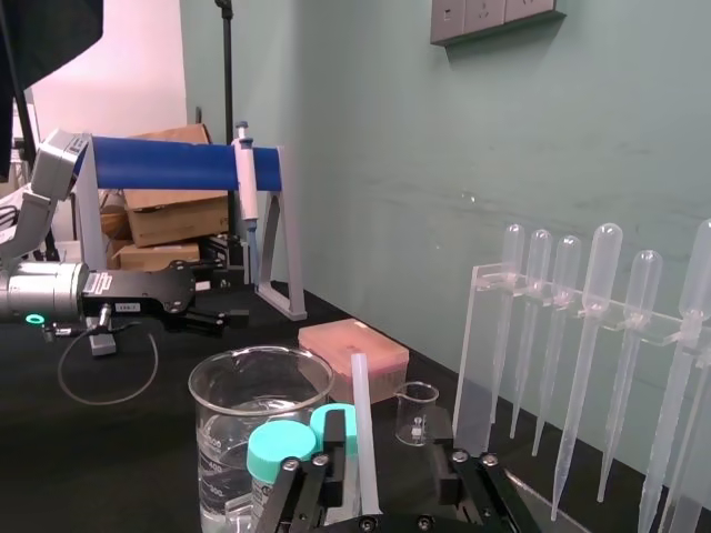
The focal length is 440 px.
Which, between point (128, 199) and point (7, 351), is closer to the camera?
point (7, 351)

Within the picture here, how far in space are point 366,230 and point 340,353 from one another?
2.274ft

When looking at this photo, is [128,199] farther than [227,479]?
Yes

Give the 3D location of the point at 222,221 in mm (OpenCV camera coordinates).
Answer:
(-602, -229, 1919)

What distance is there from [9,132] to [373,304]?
1067 millimetres

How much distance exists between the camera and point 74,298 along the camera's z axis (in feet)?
1.260

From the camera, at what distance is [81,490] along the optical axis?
0.339m

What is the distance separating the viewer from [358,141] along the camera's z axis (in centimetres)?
113.0

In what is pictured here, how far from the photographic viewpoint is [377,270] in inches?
44.26

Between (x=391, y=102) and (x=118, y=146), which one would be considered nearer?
(x=118, y=146)

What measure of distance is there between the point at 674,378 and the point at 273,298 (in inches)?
24.97

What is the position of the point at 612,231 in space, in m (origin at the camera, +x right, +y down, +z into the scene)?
(0.140, -0.023, 0.241)

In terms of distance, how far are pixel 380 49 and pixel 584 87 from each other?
528mm

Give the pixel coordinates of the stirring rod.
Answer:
(361, 434)

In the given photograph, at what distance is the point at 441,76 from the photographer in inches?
34.38

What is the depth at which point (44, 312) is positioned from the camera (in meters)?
0.381

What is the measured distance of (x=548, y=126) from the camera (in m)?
0.701

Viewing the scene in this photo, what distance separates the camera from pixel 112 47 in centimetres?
220.0
